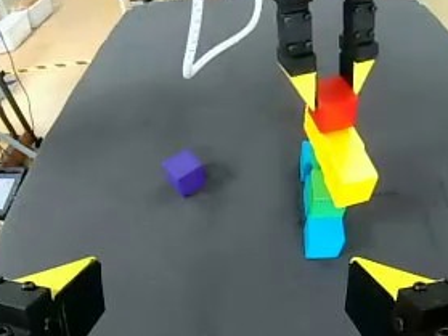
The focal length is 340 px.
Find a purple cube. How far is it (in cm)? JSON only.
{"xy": [185, 171], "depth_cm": 32.9}
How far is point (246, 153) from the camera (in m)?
0.378
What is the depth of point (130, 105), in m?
0.456
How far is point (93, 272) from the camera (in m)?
0.096
